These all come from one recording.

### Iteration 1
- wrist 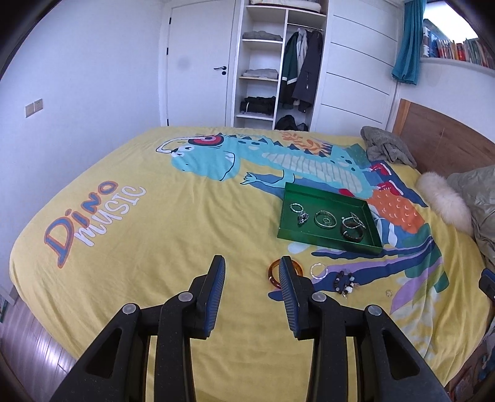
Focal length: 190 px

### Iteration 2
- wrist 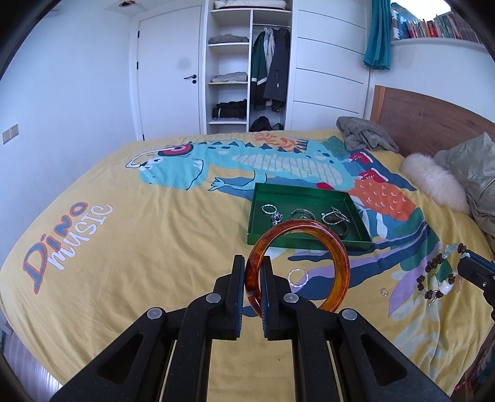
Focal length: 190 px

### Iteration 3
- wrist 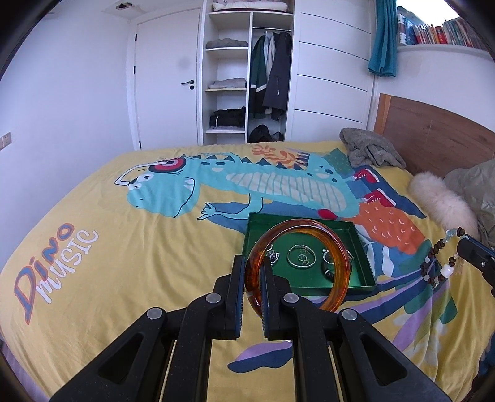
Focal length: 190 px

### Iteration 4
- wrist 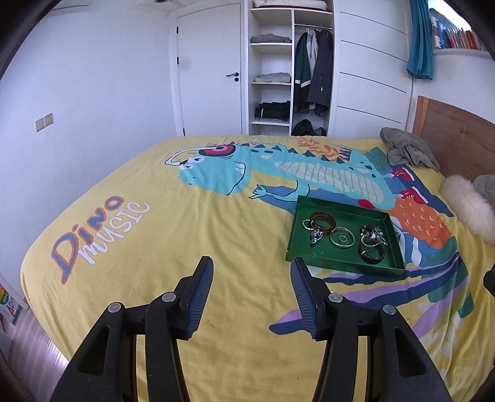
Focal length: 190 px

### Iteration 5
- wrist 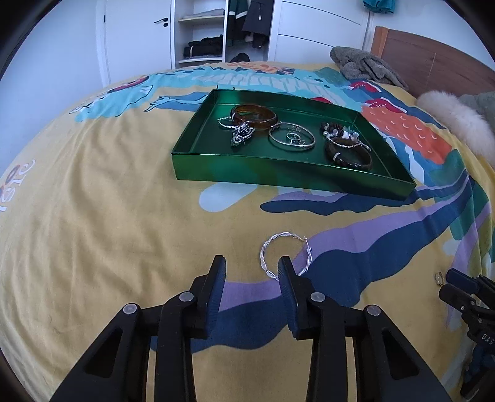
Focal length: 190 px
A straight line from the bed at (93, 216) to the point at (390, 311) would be 31 cm long.
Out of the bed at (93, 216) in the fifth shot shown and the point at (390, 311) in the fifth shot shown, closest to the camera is the point at (390, 311) in the fifth shot shown.
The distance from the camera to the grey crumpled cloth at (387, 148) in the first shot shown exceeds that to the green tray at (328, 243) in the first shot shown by 33 cm.
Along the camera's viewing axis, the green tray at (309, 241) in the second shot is 40 cm out.
